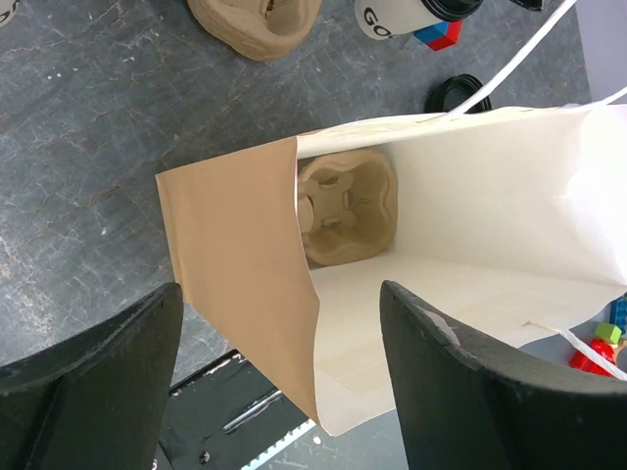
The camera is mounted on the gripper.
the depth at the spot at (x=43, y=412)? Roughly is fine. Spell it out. Fifty-nine millimetres.
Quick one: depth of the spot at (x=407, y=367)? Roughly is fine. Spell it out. One hundred fifteen millimetres.
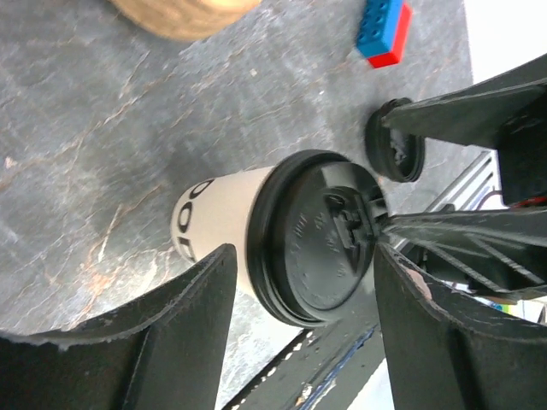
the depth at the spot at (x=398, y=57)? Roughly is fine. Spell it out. Three hundred seventy millimetres.
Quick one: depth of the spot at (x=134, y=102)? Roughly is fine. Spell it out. Two hundred thirty-one millimetres.
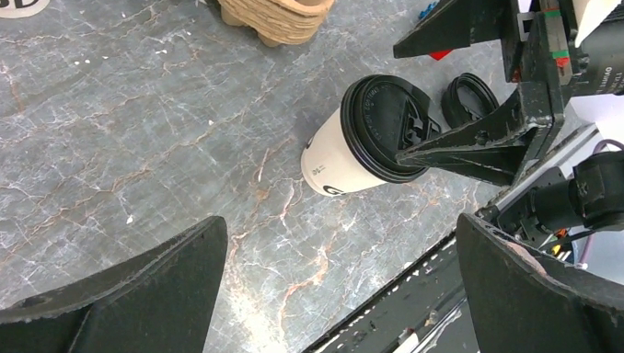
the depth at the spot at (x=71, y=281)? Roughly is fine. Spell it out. Two hundred eighty-three millimetres.
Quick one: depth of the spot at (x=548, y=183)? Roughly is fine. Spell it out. Five hundred sixty millimetres.
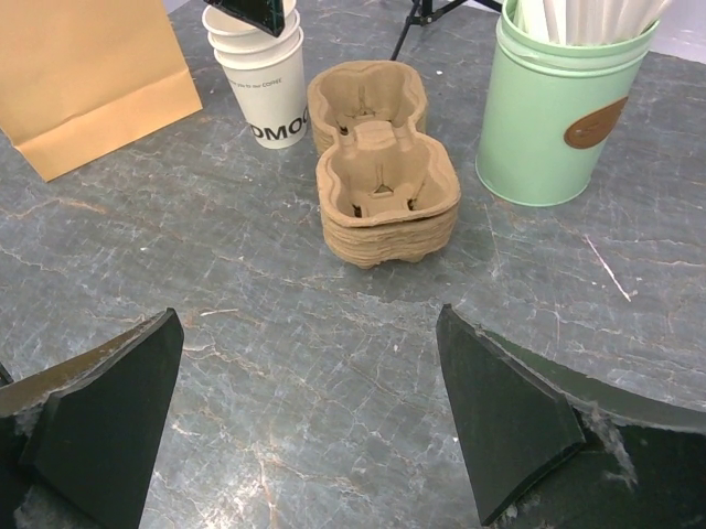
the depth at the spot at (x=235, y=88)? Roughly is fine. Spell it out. Four hundred sixty-six millimetres.
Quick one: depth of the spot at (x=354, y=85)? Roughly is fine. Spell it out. Four hundred sixty-nine millimetres.
